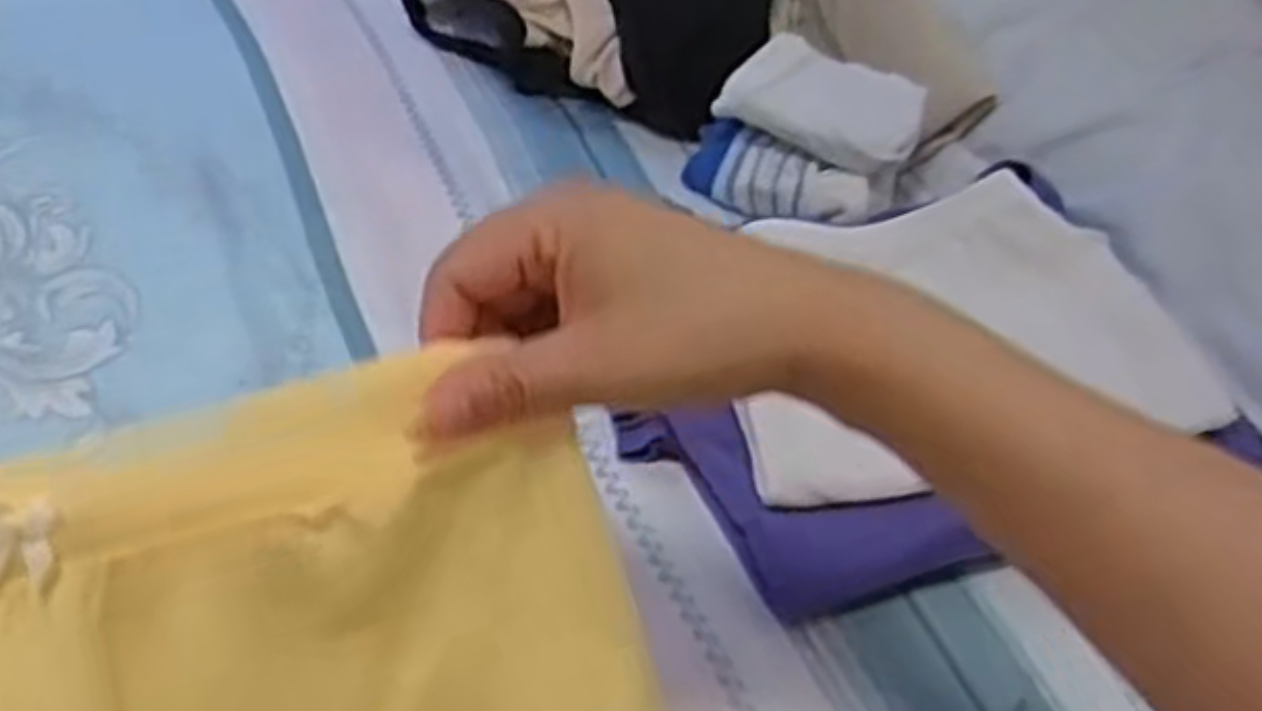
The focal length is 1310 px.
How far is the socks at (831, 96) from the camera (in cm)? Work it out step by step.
Opposite edges: (736, 69), (919, 141)
Physical size ≈ 10.1 cm
Apparent size = √((919 - 736)² + (141 - 69)²) = 197 px
Distance from the camera = focal length × physical size / apparent size = 1310 × 10.1 / 197 = 67.2 cm
